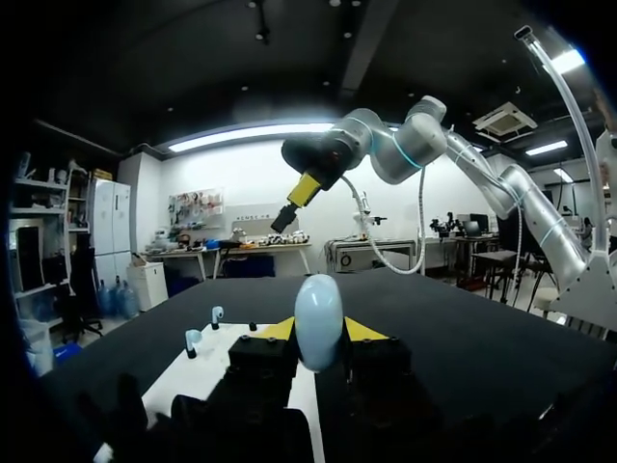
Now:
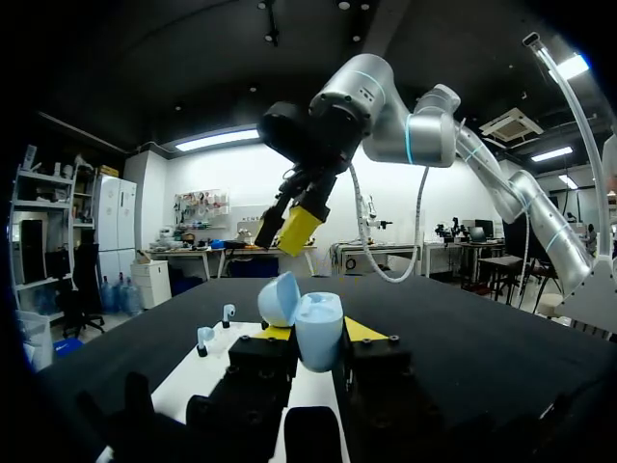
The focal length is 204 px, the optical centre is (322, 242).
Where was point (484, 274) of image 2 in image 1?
[480, 268]
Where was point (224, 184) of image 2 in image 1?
[217, 184]
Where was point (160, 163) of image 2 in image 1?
[153, 165]
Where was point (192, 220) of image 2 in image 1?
[186, 221]
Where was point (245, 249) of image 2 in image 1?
[240, 248]
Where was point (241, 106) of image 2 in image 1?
[233, 105]
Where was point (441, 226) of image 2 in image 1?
[435, 221]
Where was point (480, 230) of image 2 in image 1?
[475, 224]
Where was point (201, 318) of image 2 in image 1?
[195, 319]
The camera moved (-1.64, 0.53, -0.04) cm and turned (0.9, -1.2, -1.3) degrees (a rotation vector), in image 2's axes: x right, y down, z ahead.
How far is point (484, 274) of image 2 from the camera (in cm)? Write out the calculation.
In image 1: (480, 268)
Lens distortion: too large to triangulate
Depth ≈ 264.7 cm
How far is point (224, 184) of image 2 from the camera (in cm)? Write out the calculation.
In image 1: (217, 184)
Lens distortion: too large to triangulate
Depth ≈ 300.1 cm
